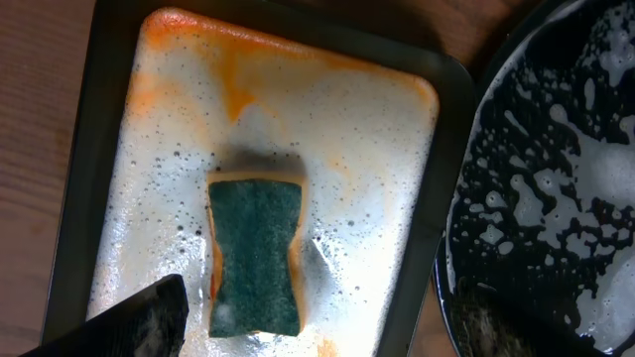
To fit around the green-topped sponge seen at x=254, y=198, the fingers should spread 1.8 inches.
Relative to the camera, the green-topped sponge seen at x=254, y=198 sits at a depth of 6.5 inches.
